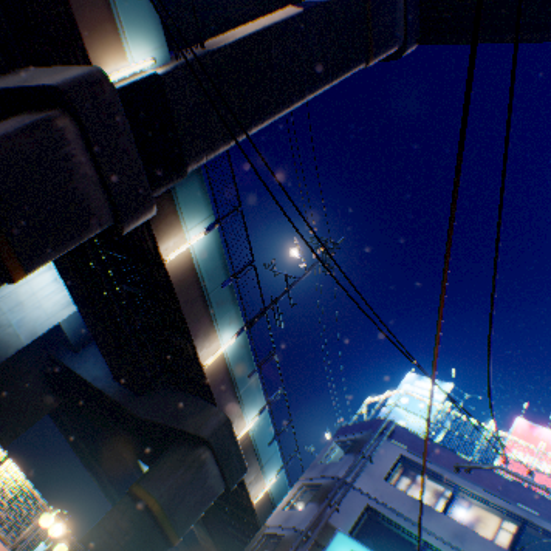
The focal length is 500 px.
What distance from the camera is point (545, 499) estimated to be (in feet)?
67.7

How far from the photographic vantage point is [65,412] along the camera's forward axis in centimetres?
3868

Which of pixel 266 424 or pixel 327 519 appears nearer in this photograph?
pixel 327 519

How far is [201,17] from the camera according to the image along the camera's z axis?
2791 cm

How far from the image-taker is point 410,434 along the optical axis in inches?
948

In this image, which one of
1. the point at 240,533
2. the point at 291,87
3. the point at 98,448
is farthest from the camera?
the point at 98,448

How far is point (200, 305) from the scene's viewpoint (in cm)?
1835

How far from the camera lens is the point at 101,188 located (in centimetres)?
1309

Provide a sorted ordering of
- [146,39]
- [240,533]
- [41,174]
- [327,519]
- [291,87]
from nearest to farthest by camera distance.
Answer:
[41,174]
[146,39]
[291,87]
[327,519]
[240,533]

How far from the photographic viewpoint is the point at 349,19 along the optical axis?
64.6 ft

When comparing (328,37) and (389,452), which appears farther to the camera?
(389,452)

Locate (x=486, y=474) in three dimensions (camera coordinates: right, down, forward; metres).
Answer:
(9.20, 8.73, 21.88)

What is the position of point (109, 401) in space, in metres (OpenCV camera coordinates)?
(-7.84, 5.93, 22.78)

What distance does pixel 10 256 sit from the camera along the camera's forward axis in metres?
11.7

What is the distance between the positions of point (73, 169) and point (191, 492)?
13.7 metres

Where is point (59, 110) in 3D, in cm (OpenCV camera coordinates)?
(-527, -400, 1193)

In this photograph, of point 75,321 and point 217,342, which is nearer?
point 217,342

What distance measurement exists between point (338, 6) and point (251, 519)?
2515cm

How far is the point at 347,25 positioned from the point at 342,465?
19083mm

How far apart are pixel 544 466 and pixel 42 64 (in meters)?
24.9

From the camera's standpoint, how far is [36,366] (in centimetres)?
2580

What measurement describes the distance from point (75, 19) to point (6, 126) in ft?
10.5

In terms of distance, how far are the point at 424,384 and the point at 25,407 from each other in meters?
22.0
